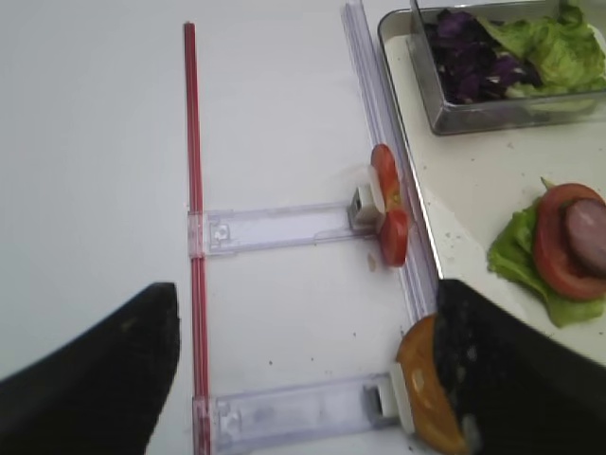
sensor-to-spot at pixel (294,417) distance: 32.6 centimetres
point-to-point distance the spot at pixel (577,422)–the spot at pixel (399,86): 41.6 centimetres
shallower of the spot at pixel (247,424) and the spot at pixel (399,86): the spot at pixel (247,424)
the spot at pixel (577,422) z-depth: 6.1 centimetres
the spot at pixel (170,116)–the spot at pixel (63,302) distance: 18.1 centimetres
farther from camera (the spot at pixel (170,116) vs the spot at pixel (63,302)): the spot at pixel (170,116)
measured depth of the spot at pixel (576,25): 46.3 centimetres
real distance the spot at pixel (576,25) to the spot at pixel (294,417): 44.9 centimetres
